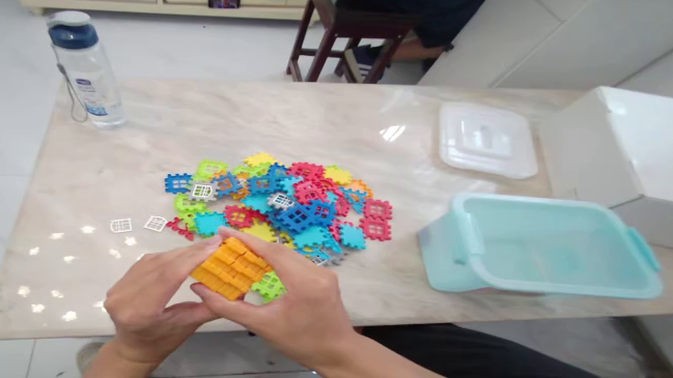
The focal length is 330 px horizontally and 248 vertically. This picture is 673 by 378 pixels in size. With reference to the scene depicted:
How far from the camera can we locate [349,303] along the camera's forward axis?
49.3 centimetres

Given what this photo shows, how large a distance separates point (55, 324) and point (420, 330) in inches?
21.06

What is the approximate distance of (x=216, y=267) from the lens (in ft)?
0.730

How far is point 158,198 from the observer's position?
1.632 ft

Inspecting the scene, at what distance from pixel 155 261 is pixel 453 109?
2.705 feet

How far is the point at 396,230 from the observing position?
61.8 centimetres

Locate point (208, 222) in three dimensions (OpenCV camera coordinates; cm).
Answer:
(-19.7, 6.6, 48.6)

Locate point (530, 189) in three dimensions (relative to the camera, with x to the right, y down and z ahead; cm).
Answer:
(36.1, 1.3, 81.0)

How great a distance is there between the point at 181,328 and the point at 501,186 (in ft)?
2.379

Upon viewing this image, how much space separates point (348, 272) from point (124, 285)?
1.215ft

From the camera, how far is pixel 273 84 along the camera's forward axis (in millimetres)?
808

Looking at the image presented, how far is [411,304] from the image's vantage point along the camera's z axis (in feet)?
1.736

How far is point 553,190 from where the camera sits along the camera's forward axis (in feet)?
2.660

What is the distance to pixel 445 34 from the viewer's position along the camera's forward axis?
132.6 cm

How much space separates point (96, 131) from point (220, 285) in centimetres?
55.2

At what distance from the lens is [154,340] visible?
0.677ft

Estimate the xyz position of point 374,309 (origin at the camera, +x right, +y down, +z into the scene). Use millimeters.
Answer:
(56, 238, 498)
